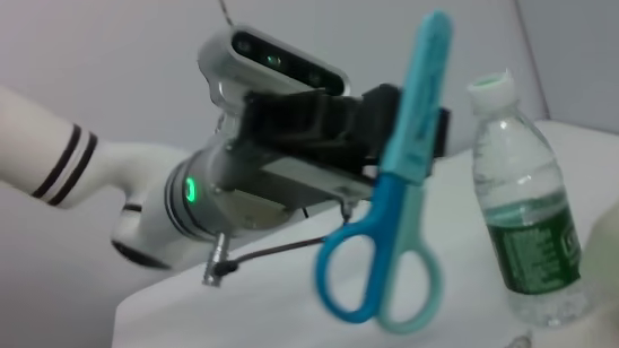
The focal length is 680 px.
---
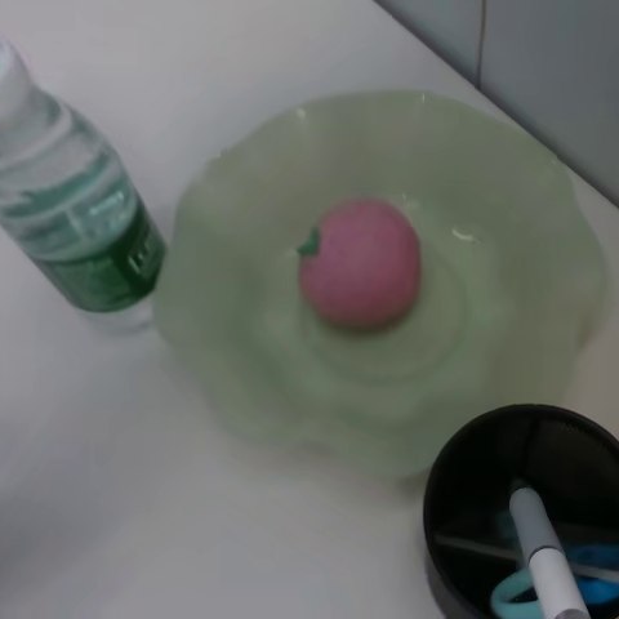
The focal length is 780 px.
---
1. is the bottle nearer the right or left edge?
left
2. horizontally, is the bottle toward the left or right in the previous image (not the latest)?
right
